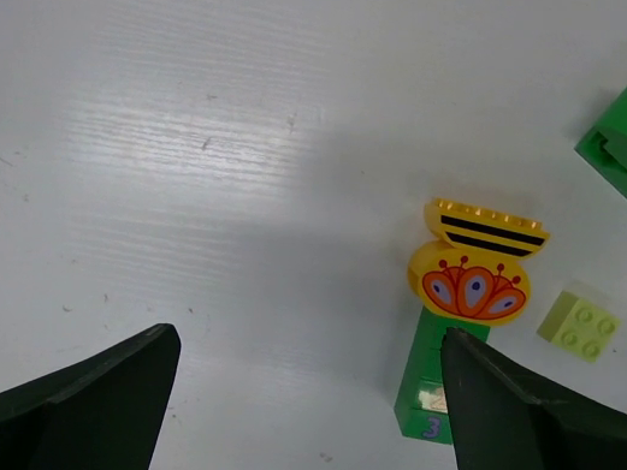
Input: How far ahead of the fingertips is the long green numbered lego seen at [421, 403], measured along the gripper's pointing direction?
Output: 40 millimeters.
Input: Looking at the image, is the long green numbered lego seen at [421, 403] situated on the gripper's left or right?
Output: Right.
